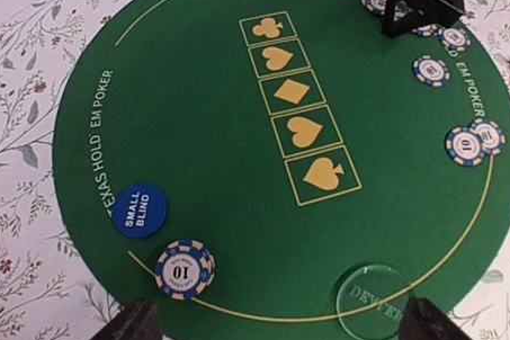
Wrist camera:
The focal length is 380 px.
[request] If the blue button seen at <141, 204> must leave the photo by the nearest side, which way does it travel, left or right?
[reply] left
[request] With x increasing toward the image's left edge, which of the blue button seen at <141, 204> or the chip seen at <464, 146> has the larger x?
[reply] the blue button
[request] Taking image rows numbered from the top, is the row of the chip seen at <464, 146> minus the row of the blue button seen at <141, 204> negative or positive?
[reply] negative
[request] Would a leftward sideways sweep of the gripper, in the camera's view, be the direction that could clip the chip seen at <464, 146>?
[reply] no
